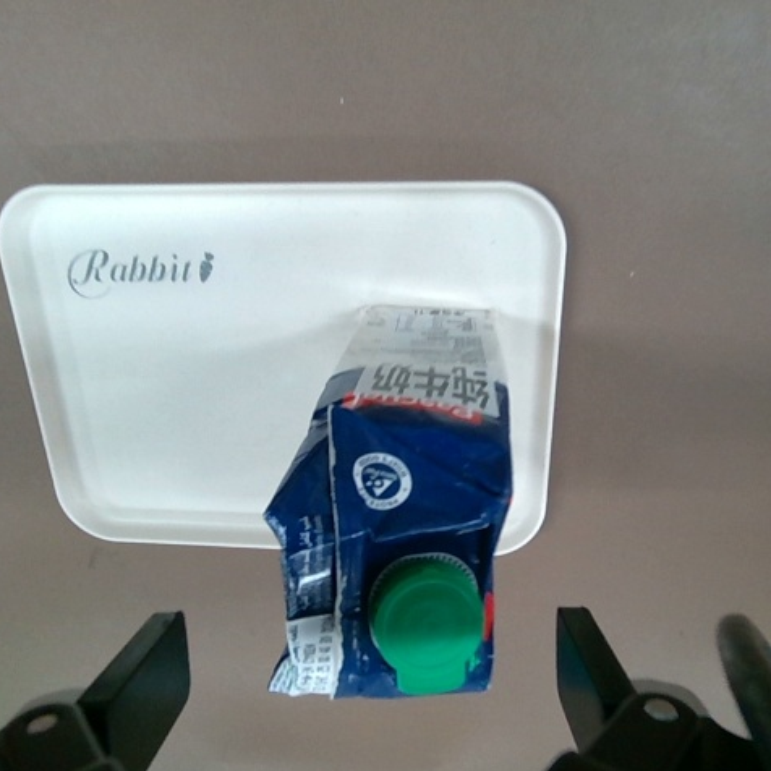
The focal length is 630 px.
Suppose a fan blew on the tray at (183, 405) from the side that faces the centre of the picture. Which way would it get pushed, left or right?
Left
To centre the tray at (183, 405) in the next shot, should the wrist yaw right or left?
Left
